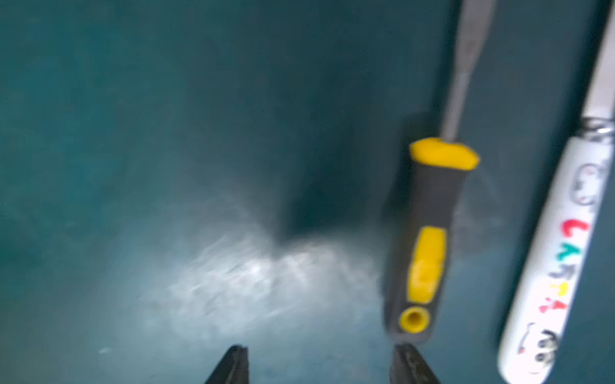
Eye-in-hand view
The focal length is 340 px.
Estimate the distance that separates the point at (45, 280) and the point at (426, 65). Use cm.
About 14.9 cm.
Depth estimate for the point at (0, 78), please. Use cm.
Around 10.4 cm.
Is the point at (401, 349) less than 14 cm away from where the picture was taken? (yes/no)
Yes
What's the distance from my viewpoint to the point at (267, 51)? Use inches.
4.0 in from the camera.
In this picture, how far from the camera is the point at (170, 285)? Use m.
About 0.125 m.
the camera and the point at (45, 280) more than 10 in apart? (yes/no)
No
